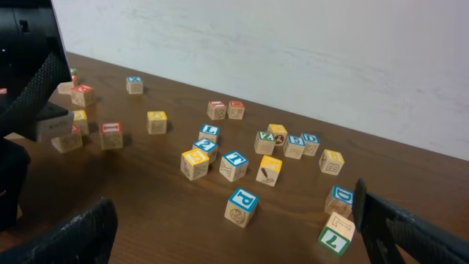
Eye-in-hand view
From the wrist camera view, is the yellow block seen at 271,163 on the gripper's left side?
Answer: no
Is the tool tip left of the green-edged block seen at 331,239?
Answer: yes
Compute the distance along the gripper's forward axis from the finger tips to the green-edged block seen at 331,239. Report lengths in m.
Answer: 0.134 meters
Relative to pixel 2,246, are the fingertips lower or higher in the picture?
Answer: higher
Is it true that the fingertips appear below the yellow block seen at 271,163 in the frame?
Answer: yes
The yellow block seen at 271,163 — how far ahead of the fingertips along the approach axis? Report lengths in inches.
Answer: 9.3 inches
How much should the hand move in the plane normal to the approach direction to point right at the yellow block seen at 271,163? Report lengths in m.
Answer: right: 0.058 meters; down: 0.124 meters
